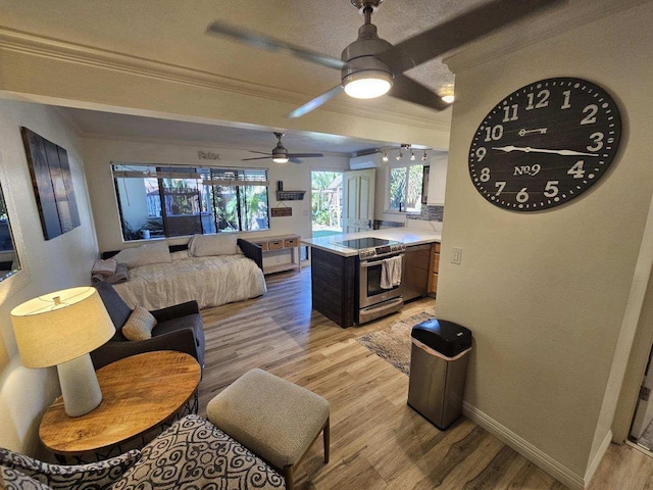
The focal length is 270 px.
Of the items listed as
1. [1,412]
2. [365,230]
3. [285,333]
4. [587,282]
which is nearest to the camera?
[1,412]

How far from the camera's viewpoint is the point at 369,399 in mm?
2178

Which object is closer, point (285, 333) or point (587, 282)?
point (587, 282)

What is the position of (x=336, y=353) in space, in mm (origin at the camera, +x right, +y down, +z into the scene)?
(100, 1117, 2779)

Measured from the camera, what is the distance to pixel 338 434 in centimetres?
187

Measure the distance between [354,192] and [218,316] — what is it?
12.3 feet

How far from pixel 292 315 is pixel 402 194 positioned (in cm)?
314

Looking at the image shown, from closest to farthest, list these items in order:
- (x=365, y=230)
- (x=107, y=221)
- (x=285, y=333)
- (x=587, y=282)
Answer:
(x=587, y=282) → (x=285, y=333) → (x=107, y=221) → (x=365, y=230)

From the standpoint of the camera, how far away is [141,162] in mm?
4168

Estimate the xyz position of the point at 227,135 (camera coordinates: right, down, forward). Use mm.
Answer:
(-1468, -1619, 3992)

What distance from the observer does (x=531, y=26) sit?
1329mm

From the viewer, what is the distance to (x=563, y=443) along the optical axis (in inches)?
59.6

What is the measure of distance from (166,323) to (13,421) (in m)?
1.33

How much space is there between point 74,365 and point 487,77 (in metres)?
2.67

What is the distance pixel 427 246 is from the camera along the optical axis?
12.7ft

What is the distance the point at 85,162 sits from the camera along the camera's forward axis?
3.79m

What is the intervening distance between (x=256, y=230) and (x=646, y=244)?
5.03 metres

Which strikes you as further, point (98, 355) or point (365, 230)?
point (365, 230)

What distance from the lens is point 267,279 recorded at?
516 cm

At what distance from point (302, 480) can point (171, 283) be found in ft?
9.54

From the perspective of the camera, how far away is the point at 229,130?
364 centimetres

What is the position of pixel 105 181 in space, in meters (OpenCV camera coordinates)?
(-3.25, -0.94, 3.97)

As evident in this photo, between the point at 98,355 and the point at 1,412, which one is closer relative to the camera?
the point at 1,412
